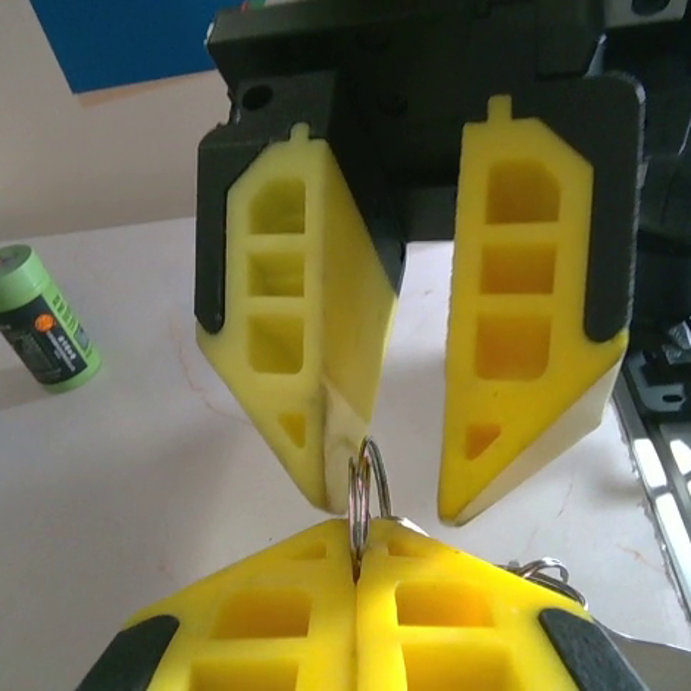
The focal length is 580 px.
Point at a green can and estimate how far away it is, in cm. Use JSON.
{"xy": [11, 283], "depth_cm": 38.8}
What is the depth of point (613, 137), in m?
0.08
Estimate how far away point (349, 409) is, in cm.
10.8
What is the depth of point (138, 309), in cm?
52.1
